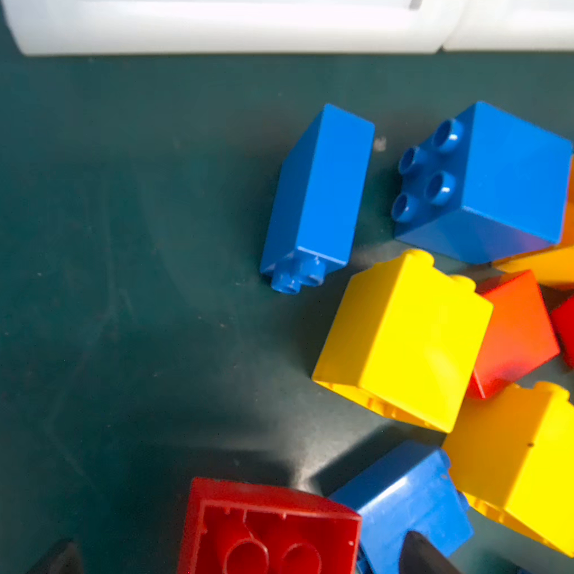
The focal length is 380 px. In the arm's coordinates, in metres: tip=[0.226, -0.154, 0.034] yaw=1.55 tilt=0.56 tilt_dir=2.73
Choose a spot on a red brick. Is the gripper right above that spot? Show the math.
Red brick: at (265, 559)
Going straight down, the gripper lands at: (231, 528)
Error right in the picture ≈ 0.009 m
Error up in the picture ≈ -0.008 m
Picture right, in the arm's axes = (cos(yaw), sin(yaw)) = (cos(1.55), sin(1.55)) = (0.021, 1.000)
Picture up, in the arm's axes = (-sin(yaw), cos(yaw)) = (-1.000, 0.021)
Move = error right × picture right + error up × picture up = 0.009 × (0.021, 1.000) + (-0.008) × (-1.000, 0.021) = (0.008, 0.009) m
Target = tip + move = (0.226, -0.154) + (0.008, 0.009) = (0.234, -0.145) m
Length of the move = √(0.008² + 0.009²) = 0.012 m
Lined up (within 0.02 m)? 0.012 < 0.02, so yes
